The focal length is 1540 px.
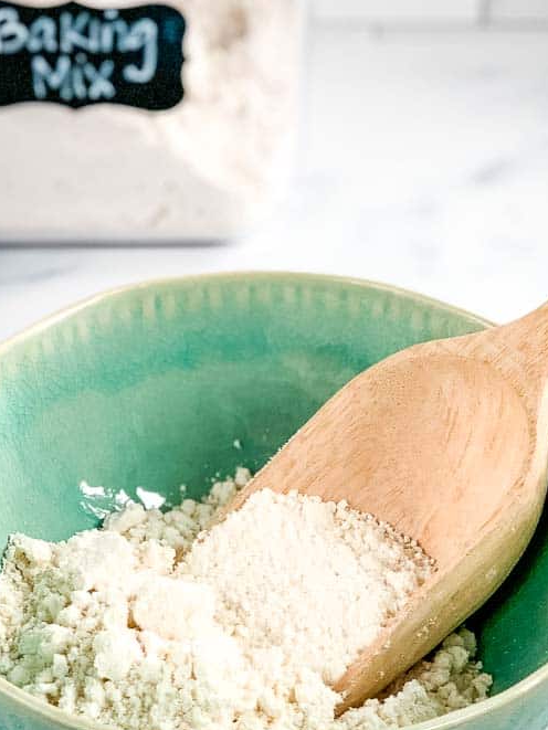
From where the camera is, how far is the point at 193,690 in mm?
514

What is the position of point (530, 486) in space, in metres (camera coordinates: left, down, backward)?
(-0.09, 0.04, -0.55)

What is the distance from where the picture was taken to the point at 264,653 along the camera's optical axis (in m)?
0.55

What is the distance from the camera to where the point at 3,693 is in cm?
46

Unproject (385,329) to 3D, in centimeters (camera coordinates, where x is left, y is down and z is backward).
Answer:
(-5, -1, -65)

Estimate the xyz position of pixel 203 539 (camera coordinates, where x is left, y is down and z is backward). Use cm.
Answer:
(3, 7, -61)

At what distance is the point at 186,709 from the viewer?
509 mm

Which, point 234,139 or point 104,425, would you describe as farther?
point 234,139

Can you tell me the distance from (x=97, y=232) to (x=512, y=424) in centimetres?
32

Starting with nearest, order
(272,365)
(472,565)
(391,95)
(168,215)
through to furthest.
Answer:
(472,565), (272,365), (168,215), (391,95)

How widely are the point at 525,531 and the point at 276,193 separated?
0.31 metres

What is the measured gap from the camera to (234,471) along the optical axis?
678 millimetres

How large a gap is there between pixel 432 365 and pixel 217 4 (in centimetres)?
25

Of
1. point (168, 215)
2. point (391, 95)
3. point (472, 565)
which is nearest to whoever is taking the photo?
point (472, 565)

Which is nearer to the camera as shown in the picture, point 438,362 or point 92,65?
point 438,362

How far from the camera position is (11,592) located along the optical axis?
1.92 feet

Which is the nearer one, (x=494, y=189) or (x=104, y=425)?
(x=104, y=425)

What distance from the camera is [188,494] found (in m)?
0.68

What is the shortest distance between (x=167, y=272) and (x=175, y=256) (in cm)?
2

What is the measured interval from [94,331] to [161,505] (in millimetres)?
83

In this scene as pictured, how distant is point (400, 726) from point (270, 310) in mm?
202

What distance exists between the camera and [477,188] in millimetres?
895

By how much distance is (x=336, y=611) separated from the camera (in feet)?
1.86
